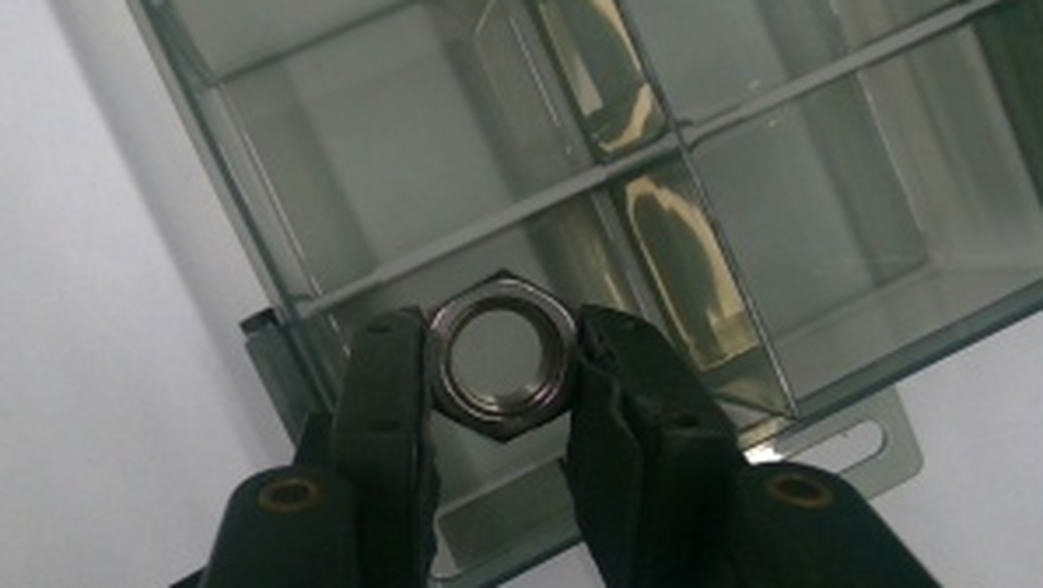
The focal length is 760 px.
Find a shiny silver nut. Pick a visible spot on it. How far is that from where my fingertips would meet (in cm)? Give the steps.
Where the fingertips would meet: at (496, 366), depth ≈ 11.2 cm
Shiny silver nut: at (505, 414), depth ≈ 9.3 cm
Forward = object depth - fingertip depth = 9.3 - 11.2 = -1.9 cm
Right of the fingertips ≈ 0.0 cm
Down from the fingertips ≈ 0.5 cm
Straight-line distance = sqrt(forward^2 + right^2 + down^2) = sqrt((-1.9)^2 + 0.0^2 + 0.5^2) = 2.0 cm
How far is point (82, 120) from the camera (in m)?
0.143
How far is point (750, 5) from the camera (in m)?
0.156
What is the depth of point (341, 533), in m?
0.064
